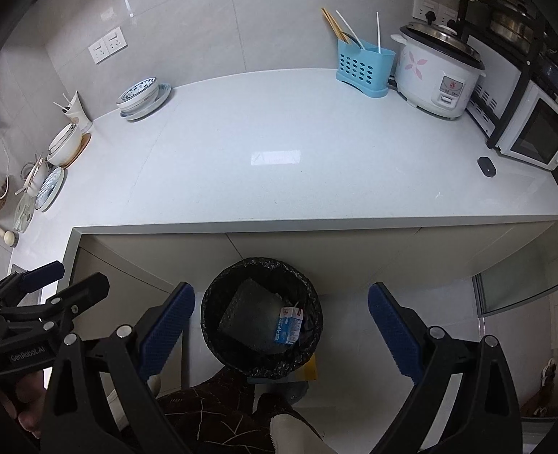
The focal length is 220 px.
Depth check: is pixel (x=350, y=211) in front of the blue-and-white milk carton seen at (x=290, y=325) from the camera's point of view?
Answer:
yes
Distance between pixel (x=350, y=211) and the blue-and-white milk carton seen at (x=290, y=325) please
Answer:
393 millimetres
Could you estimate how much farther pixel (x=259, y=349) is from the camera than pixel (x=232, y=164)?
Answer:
165 millimetres
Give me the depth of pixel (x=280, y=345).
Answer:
570 millimetres
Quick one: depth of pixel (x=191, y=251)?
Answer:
514 millimetres
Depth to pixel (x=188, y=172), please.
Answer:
399 millimetres
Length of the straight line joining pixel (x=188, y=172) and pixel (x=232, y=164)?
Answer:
91 millimetres
